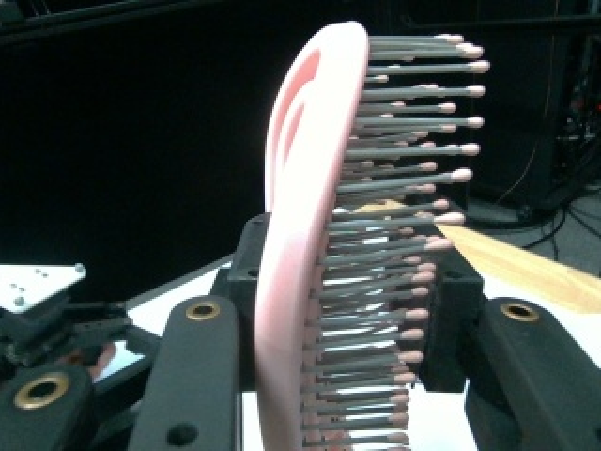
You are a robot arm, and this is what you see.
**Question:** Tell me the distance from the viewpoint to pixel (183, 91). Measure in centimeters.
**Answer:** Approx. 112.4 cm

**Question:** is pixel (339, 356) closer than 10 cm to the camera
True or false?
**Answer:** True

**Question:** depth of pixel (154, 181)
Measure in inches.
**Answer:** Approx. 45.9 in

